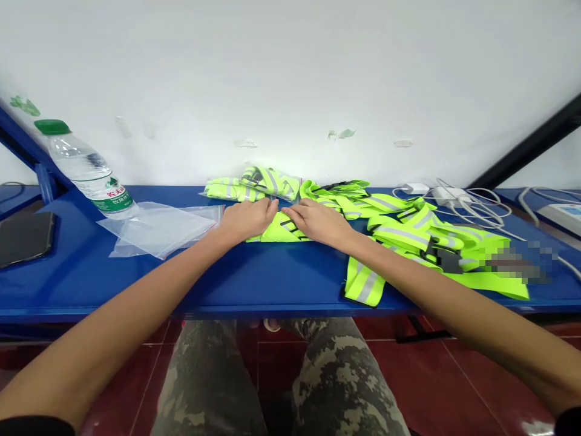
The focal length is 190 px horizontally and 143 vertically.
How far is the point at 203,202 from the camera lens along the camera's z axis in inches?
18.41

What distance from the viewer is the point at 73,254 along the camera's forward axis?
57.3cm

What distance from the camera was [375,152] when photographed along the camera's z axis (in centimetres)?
60.4

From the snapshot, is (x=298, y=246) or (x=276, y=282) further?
(x=298, y=246)

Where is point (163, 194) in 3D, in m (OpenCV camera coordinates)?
(-0.346, -0.085, 0.468)

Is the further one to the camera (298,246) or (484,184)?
(484,184)

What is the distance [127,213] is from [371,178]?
0.638 metres

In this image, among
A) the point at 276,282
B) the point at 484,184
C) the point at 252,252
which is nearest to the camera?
the point at 276,282

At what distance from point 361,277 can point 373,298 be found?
40 mm

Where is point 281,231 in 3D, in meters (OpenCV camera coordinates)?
(-0.019, 0.031, 0.337)

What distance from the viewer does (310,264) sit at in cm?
33.1

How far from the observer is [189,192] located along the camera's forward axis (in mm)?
472

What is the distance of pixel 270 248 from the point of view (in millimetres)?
355

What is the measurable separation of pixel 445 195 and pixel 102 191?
0.751 m

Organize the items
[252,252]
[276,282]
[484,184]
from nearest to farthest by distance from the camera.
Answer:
[276,282] < [252,252] < [484,184]

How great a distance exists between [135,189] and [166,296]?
0.452m

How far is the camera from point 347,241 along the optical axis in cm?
29.2

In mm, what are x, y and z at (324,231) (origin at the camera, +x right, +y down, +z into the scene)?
(49, 27, 304)

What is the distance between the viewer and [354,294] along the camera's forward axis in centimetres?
27.5

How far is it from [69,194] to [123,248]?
0.355 m

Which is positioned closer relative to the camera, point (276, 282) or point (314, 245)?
point (276, 282)

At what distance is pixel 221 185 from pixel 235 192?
0.041 m

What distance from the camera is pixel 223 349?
40.0 centimetres
